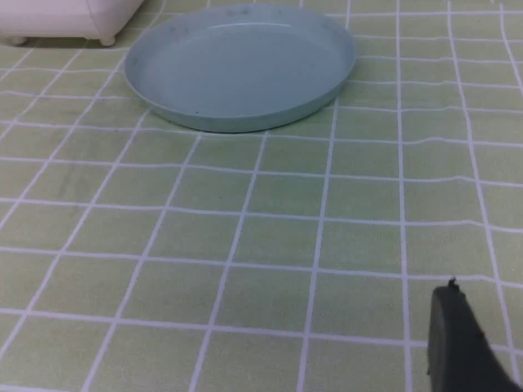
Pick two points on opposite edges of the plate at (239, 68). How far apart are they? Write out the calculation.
True size ≈ 18.3 cm
Opposite edges: (126, 78), (355, 58)
Apparent size = √((355 − 126)² + (78 − 58)²) = 230 px
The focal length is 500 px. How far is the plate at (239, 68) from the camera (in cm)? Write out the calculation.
Distance from the camera = focal length × true size / apparent size = 500 × 18.3 / 230 = 39.8 cm
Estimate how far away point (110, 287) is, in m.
0.271
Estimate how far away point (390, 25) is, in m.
0.476
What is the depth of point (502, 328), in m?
0.242
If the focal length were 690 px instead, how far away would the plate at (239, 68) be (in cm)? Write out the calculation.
Distance from the camera = focal length × true size / apparent size = 690 × 18.3 / 230 = 54.9 cm
